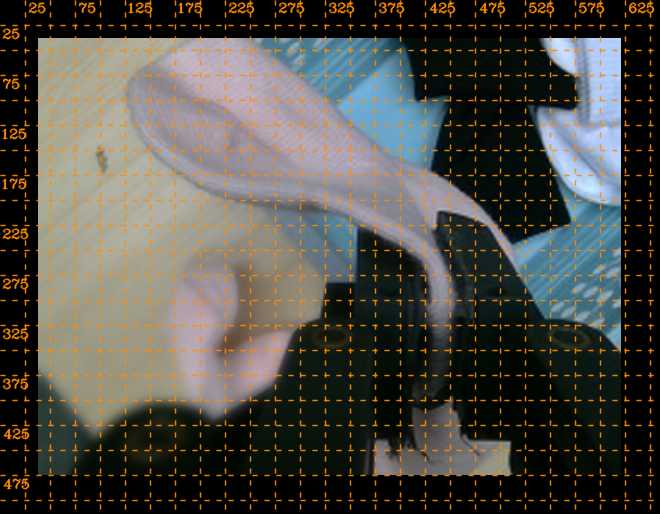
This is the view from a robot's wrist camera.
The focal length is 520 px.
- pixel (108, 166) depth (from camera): 0.320 m
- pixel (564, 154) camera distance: 0.283 m
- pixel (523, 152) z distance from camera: 0.283 m
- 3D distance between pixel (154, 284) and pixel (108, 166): 0.075 m
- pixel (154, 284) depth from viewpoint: 0.320 m
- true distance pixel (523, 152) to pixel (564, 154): 0.024 m
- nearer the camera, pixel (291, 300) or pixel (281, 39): Pixel (281, 39)
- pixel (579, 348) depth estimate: 0.069 m
